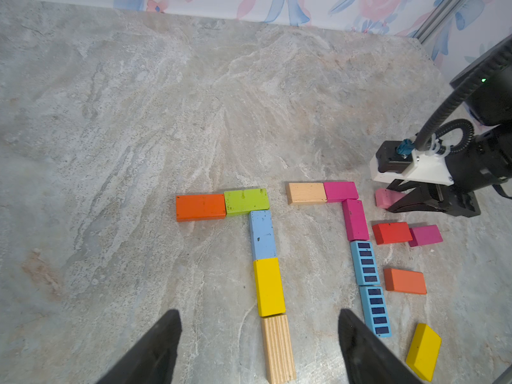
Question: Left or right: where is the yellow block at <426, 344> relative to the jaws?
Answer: right

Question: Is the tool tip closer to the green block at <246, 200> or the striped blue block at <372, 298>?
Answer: the green block

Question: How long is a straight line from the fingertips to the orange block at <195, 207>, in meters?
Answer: 0.199m

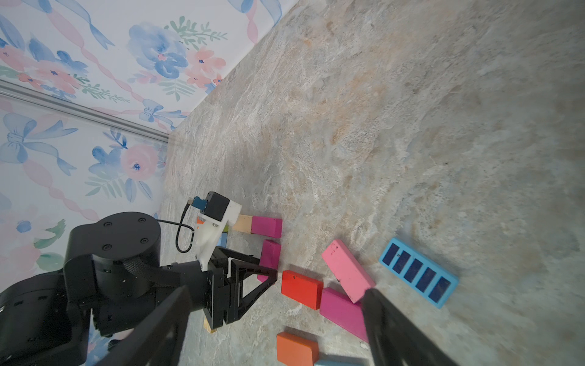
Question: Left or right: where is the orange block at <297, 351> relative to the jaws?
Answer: right

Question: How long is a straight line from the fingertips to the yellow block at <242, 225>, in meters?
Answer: 0.302m

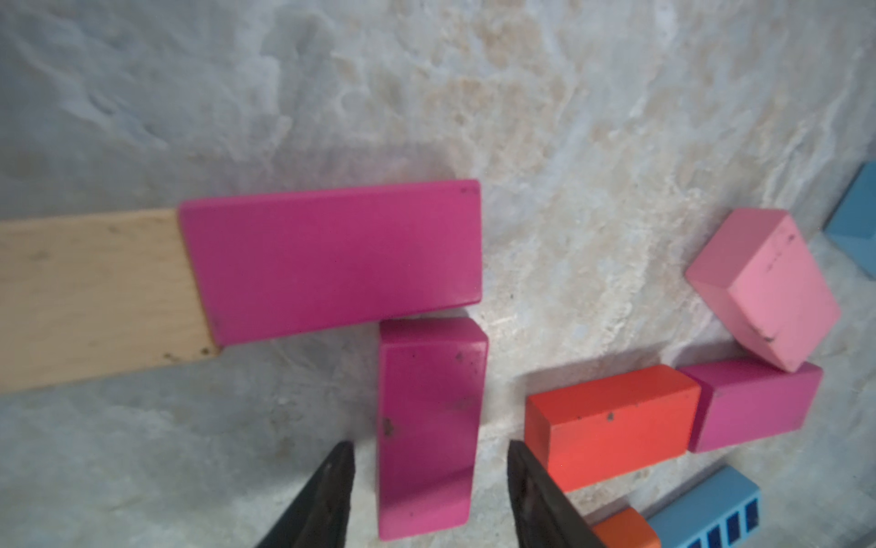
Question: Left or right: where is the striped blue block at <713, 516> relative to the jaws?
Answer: right

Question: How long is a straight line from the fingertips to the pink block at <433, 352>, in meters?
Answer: 0.037m

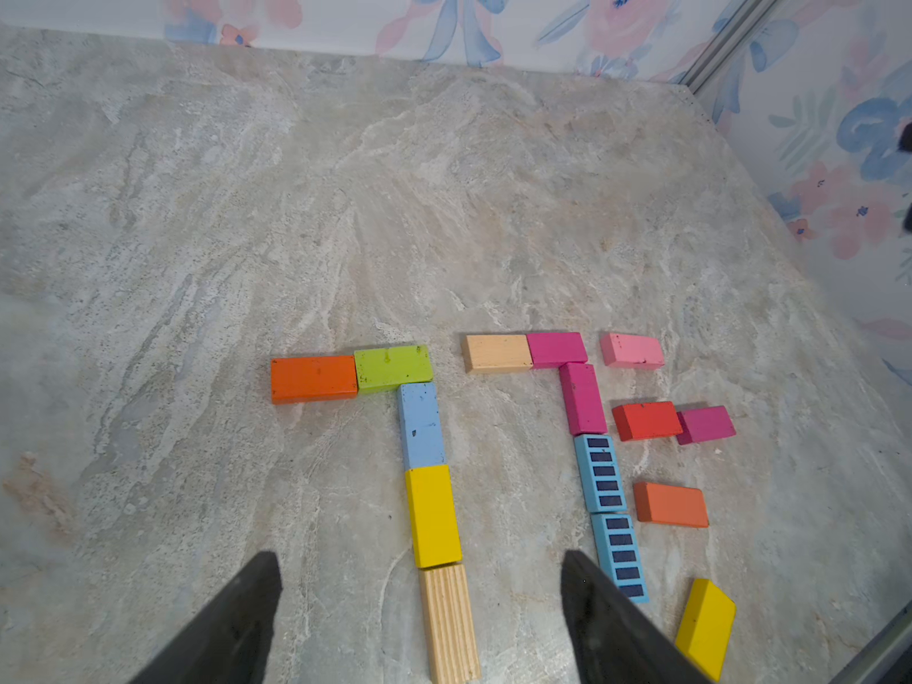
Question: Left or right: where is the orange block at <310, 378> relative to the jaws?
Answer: left

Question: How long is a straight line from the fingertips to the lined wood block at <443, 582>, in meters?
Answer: 0.184m

